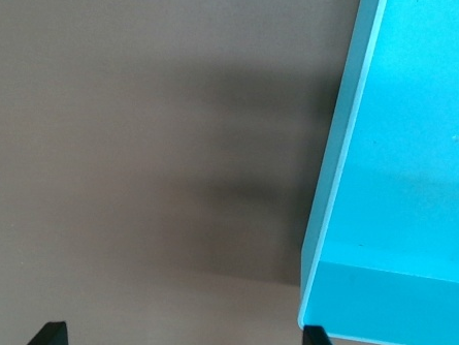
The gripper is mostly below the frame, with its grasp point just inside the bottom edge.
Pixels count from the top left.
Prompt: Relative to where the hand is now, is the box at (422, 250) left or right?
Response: right

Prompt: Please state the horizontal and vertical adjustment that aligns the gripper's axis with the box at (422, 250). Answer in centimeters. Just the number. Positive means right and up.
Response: [22.3, -3.0]

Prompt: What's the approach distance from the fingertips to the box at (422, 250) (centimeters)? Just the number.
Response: 23.5

